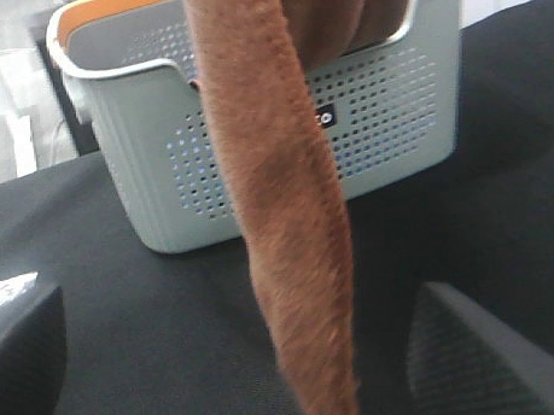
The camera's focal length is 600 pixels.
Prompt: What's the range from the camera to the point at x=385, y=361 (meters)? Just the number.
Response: 0.423

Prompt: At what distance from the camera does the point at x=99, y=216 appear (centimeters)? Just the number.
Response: 62.2

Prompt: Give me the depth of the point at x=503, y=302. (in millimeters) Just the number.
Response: 447

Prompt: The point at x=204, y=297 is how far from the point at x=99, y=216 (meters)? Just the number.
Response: 0.186

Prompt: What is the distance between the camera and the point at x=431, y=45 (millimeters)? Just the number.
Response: 491

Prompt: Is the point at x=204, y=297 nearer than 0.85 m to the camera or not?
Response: yes

